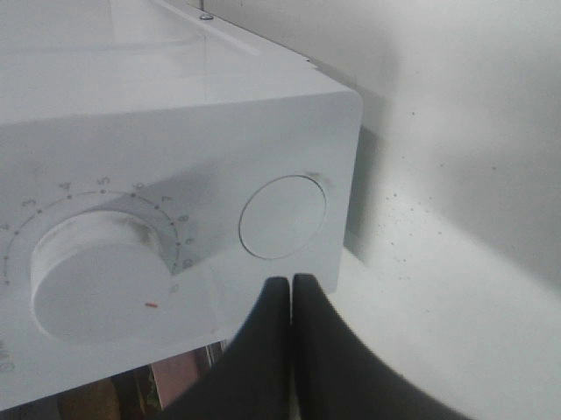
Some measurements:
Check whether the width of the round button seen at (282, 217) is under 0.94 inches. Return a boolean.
false

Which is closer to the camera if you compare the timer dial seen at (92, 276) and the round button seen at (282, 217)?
the timer dial

